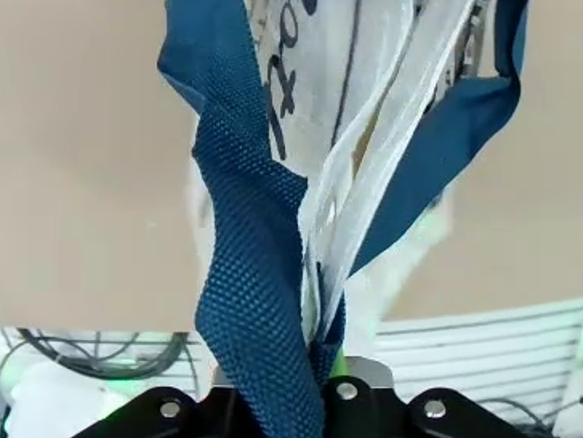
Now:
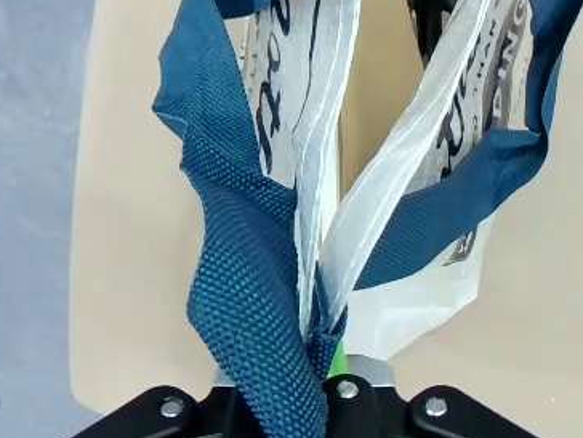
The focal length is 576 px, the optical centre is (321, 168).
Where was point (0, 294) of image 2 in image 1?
out of view
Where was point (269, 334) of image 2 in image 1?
on the gripper
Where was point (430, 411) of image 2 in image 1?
on the gripper
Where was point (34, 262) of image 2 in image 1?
out of view
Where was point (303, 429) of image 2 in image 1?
on the gripper
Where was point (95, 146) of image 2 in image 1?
out of view
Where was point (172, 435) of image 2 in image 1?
on the gripper
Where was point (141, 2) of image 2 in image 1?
out of view
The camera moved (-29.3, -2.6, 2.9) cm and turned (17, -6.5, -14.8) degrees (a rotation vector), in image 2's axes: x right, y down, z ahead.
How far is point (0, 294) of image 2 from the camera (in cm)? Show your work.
Same point in image 1: out of view, so can't triangulate
Estimated depth ~ 151.5 cm
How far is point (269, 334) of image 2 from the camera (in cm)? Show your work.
Same point in image 1: it moves with the camera, so can't triangulate
Estimated depth ~ 10.1 cm
